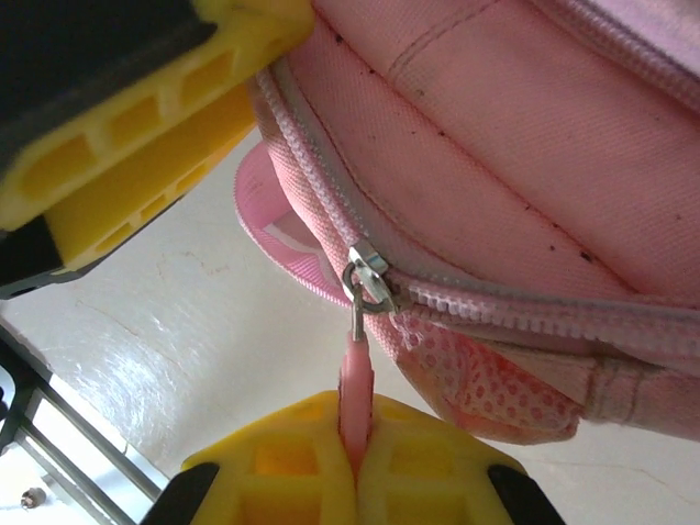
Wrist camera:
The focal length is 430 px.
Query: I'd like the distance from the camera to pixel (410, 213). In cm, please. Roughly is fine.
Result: Around 9 centimetres.
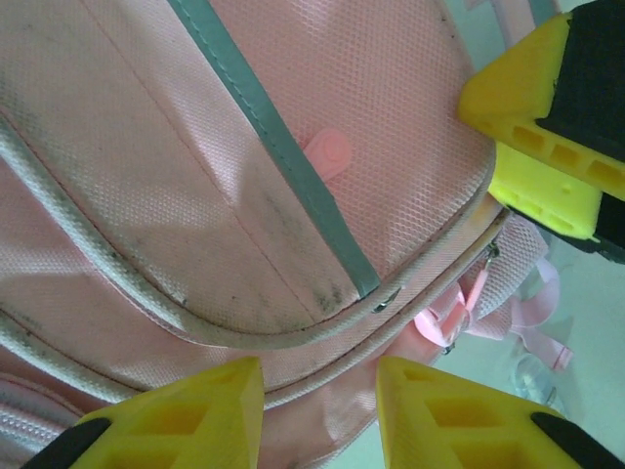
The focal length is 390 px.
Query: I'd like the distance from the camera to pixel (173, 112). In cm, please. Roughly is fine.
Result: Around 10 centimetres.
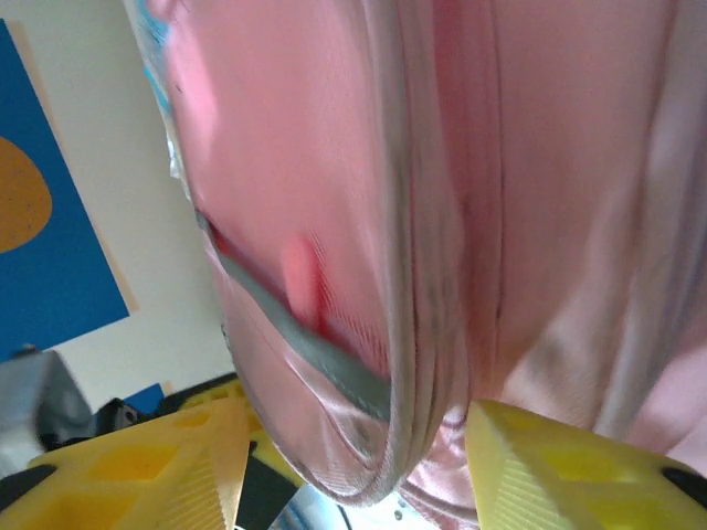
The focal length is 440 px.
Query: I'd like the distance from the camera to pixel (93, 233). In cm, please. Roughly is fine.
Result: Around 61 centimetres.
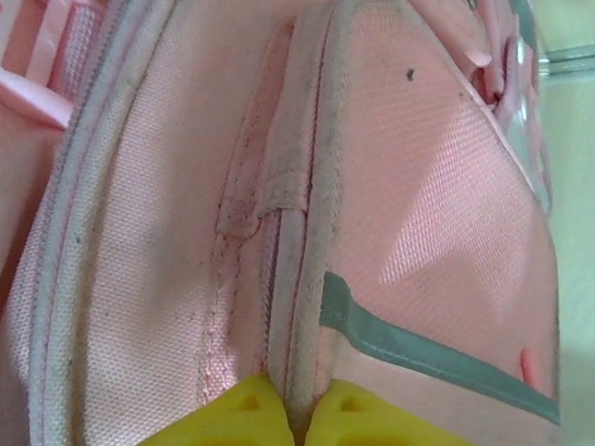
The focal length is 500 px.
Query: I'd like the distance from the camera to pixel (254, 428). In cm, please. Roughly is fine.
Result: Around 7 centimetres.
